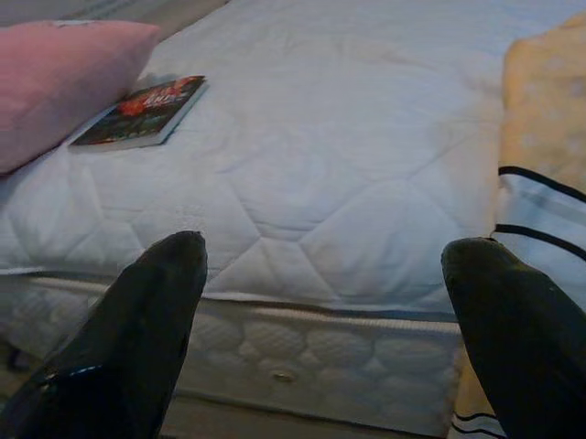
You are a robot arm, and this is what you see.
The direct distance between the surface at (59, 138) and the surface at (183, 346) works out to 58.8 centimetres.
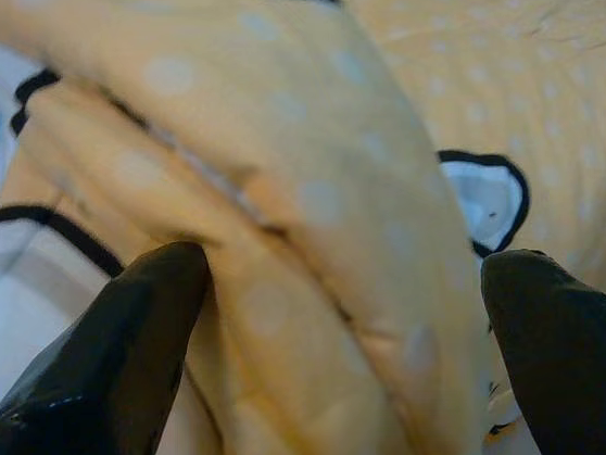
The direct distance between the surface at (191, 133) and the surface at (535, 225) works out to 19.9 centimetres.
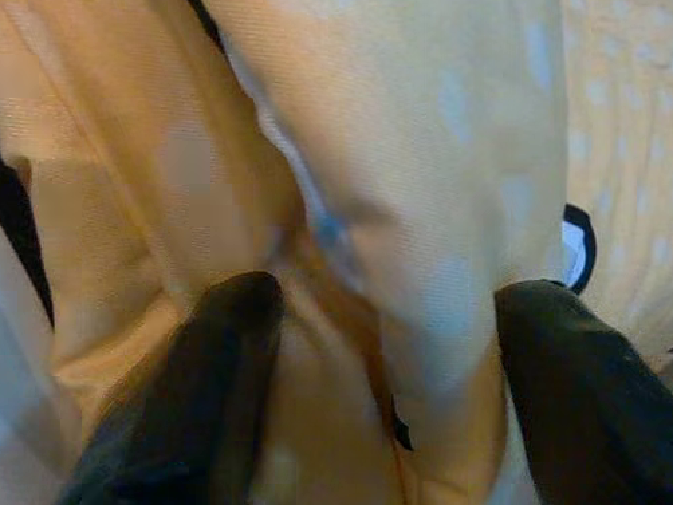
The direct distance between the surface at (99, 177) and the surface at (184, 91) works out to 2.1 centimetres.
